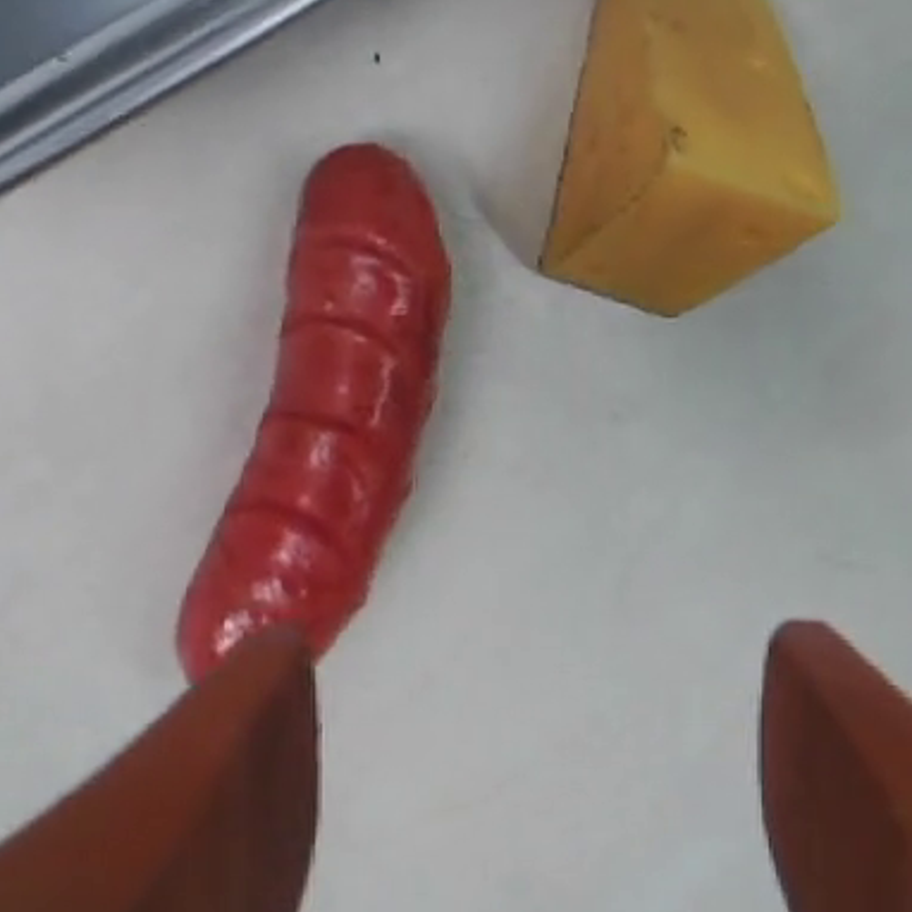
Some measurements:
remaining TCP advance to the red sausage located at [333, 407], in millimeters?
72
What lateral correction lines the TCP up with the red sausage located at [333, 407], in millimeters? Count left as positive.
32
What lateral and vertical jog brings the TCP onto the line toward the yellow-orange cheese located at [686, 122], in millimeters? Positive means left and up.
-24, 47
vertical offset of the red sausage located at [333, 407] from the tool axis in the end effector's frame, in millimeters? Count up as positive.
6
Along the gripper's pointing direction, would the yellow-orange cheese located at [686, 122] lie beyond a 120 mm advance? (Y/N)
N
